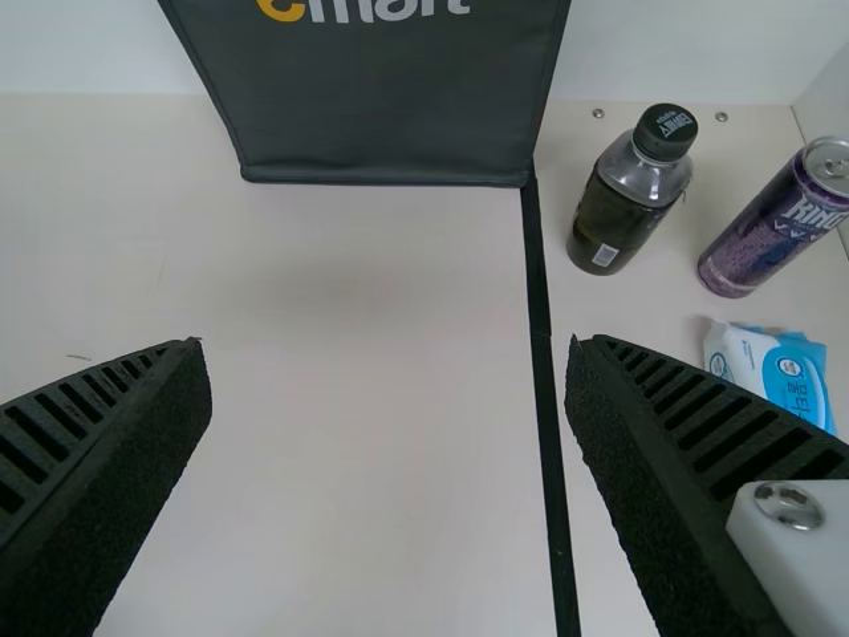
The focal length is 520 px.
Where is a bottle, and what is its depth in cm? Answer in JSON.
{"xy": [641, 175], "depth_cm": 39.3}
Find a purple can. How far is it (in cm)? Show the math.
Location: (803, 205)
Opposite edges: (759, 195), (809, 245)
Size in pixels = √((809 - 759)² + (245 - 195)²) = 71 px
Real size ≈ 5.4 cm
Distance from the camera = focal length × real size / size in pixels = 520 × 5.4 / 71 = 39.5 cm
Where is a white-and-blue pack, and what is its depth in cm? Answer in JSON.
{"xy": [779, 365], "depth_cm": 42.3}
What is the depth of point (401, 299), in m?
0.49
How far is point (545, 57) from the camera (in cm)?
42.1
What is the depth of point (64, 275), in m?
0.49
